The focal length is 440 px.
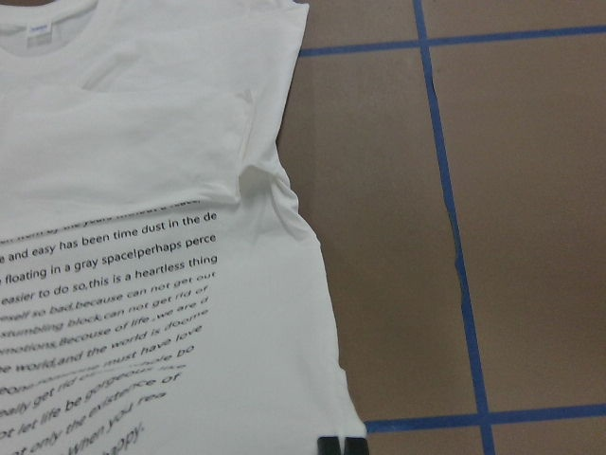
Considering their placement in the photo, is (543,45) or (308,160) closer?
(308,160)

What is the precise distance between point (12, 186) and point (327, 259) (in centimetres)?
30.4

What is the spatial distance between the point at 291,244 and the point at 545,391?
0.259m

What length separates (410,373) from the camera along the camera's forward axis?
15.78 inches

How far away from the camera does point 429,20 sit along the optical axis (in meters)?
0.523

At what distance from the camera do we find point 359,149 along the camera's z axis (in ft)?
1.551

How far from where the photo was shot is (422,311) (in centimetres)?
41.8

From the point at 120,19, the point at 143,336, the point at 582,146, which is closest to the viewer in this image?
the point at 143,336

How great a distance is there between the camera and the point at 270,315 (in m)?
0.366

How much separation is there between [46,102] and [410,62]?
0.394 m

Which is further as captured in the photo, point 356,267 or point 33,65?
point 33,65

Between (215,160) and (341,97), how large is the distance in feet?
0.551

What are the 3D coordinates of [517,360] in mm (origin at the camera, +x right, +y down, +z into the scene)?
(192, 121, 393)

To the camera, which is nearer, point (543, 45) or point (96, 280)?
point (96, 280)

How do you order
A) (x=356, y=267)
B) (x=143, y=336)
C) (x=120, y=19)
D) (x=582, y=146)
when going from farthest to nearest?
(x=120, y=19)
(x=582, y=146)
(x=356, y=267)
(x=143, y=336)

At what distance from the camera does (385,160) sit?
0.468m

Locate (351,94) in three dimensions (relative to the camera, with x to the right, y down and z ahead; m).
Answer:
(0.054, -0.149, 0.495)

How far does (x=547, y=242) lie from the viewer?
1.394 feet

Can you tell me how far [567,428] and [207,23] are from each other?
537mm

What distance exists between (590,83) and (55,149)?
572mm

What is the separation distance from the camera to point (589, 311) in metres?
0.404

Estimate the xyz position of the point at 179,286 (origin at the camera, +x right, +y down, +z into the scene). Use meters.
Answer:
(-0.109, 0.053, 0.383)

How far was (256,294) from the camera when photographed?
14.86 inches
